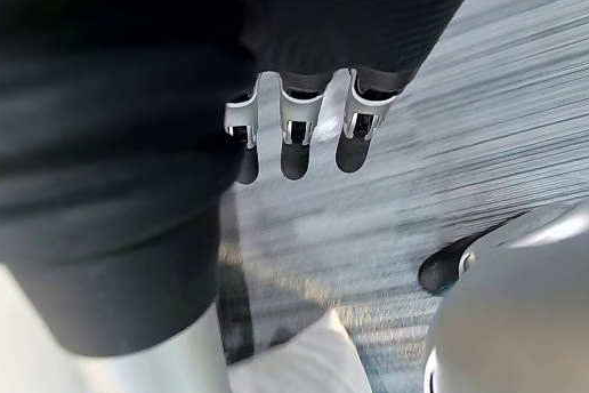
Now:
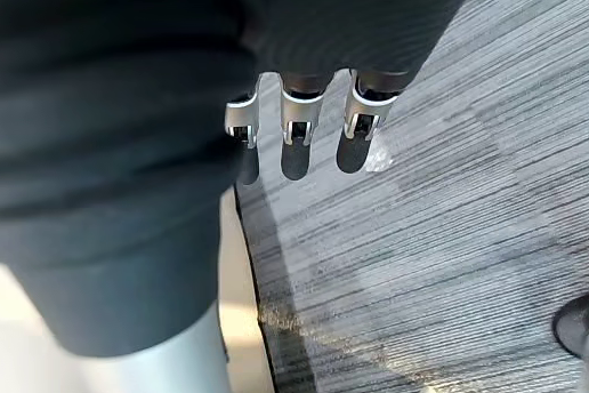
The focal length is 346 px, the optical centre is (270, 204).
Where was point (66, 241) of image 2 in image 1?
on the gripper
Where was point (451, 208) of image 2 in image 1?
[372, 180]
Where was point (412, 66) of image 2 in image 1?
on the gripper
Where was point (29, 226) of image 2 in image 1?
on the gripper
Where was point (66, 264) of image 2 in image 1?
on the gripper
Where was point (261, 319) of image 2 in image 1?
hidden
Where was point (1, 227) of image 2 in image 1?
on the gripper
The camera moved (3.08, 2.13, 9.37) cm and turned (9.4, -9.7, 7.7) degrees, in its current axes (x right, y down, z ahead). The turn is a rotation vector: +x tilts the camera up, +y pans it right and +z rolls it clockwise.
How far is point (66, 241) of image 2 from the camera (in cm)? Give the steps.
In image 1: it moves with the camera, so can't triangulate
Depth by eye ≈ 5.6 cm
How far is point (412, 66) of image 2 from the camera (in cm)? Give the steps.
In image 1: it moves with the camera, so can't triangulate
Depth by eye ≈ 9.8 cm
